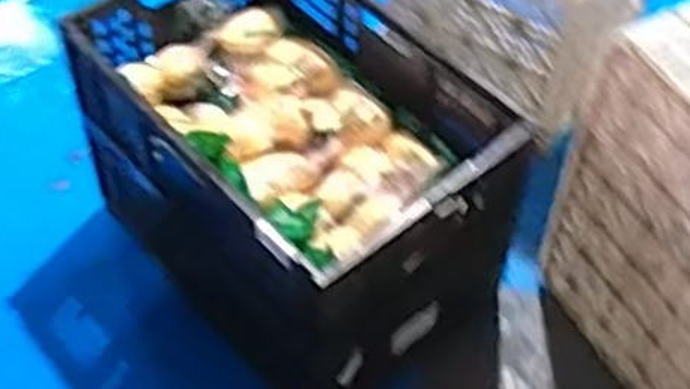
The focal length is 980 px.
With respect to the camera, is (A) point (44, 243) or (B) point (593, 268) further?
(A) point (44, 243)

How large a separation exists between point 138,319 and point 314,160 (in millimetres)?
475

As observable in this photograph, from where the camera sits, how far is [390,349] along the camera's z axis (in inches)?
60.37

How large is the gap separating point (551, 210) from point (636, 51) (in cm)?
42.3

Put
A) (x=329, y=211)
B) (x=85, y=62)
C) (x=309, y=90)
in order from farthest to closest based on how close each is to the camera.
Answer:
(x=309, y=90) > (x=85, y=62) > (x=329, y=211)

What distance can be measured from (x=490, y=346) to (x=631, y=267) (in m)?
0.25

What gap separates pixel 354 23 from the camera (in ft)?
5.21

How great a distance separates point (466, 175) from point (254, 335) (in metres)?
0.51

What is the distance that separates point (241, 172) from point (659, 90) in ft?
1.84

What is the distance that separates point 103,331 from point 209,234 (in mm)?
236

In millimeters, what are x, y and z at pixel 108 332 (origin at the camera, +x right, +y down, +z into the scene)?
(-387, 224, 1682)

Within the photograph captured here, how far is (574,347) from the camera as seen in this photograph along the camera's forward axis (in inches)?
66.30

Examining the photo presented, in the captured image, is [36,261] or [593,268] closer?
[593,268]

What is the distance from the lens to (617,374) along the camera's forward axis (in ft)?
5.36

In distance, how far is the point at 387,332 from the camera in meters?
1.50

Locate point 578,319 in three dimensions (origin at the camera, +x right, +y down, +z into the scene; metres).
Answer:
(0.395, 0.209, 1.668)

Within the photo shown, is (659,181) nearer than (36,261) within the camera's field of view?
Yes

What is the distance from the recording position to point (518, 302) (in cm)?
164.6

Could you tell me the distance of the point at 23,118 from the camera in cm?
199.0

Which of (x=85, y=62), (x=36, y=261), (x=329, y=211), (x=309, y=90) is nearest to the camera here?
(x=329, y=211)

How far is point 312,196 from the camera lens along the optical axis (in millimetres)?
1309

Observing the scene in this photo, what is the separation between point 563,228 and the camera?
160.2 cm

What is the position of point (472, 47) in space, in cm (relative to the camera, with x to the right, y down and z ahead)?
(23.1, -26.6, 175.5)
